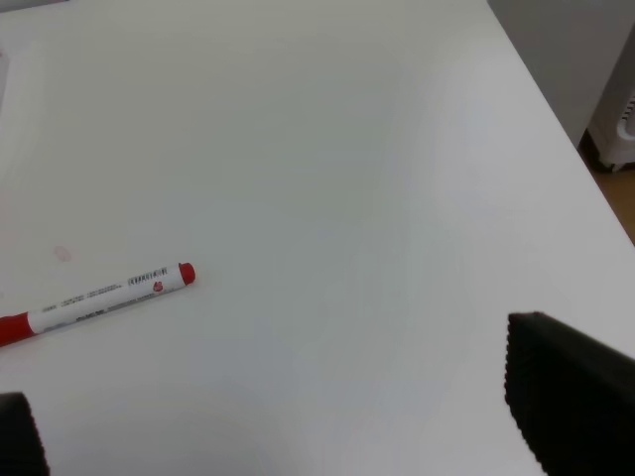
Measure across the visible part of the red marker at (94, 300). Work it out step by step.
Physical size ≈ 1.6 cm
Opposite edges: (92, 292), (99, 314)
Size in pixels = √((99 - 92)² + (314 - 292)²) = 23 px
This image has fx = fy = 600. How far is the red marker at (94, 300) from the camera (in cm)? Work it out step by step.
Distance = focal length × physical size / size in pixels = 600 × 1.6 / 23 = 41.7 cm
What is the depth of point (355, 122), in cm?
50.5
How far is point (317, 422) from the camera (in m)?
0.346
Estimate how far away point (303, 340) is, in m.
0.379
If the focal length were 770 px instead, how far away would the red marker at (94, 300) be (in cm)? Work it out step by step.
Distance = focal length × physical size / size in pixels = 770 × 1.6 / 23 = 53.6 cm
